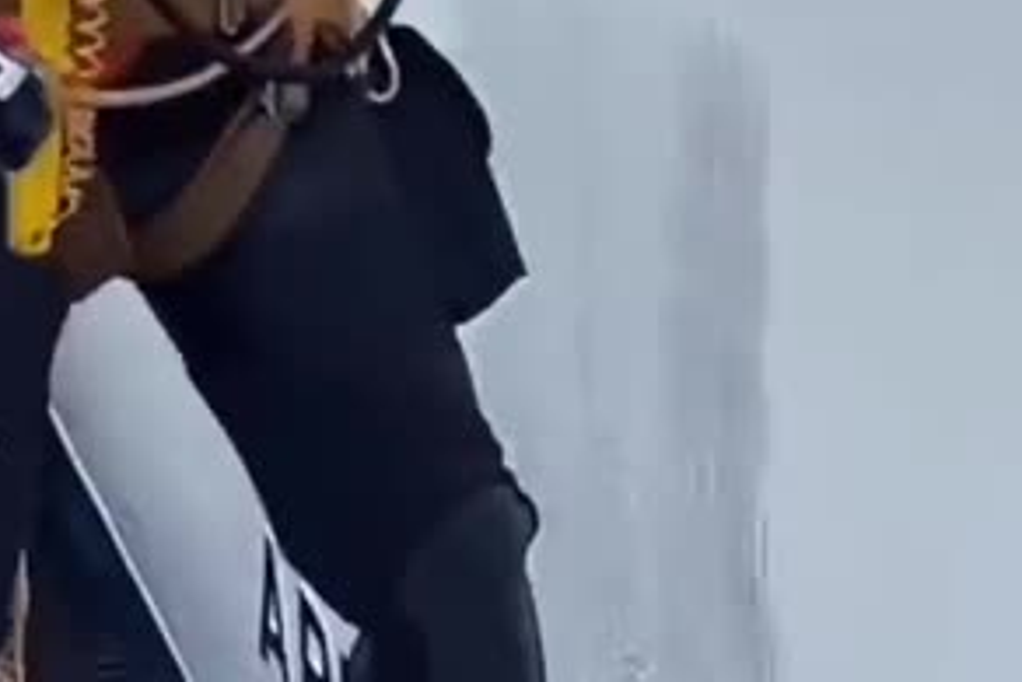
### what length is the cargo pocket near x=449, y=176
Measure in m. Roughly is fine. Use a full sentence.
The overall length of the cargo pocket near x=449, y=176 works out to 0.20 m.

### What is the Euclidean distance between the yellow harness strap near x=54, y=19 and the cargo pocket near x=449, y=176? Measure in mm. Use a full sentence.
The distance of the yellow harness strap near x=54, y=19 from the cargo pocket near x=449, y=176 is about 391 mm.

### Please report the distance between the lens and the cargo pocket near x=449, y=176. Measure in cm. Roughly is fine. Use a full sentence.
Relative to the camera, the cargo pocket near x=449, y=176 sits at a depth of 392 cm.

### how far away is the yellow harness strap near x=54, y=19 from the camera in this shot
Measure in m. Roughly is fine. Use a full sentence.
Along the camera's viewing axis, the yellow harness strap near x=54, y=19 is 3.64 m out.

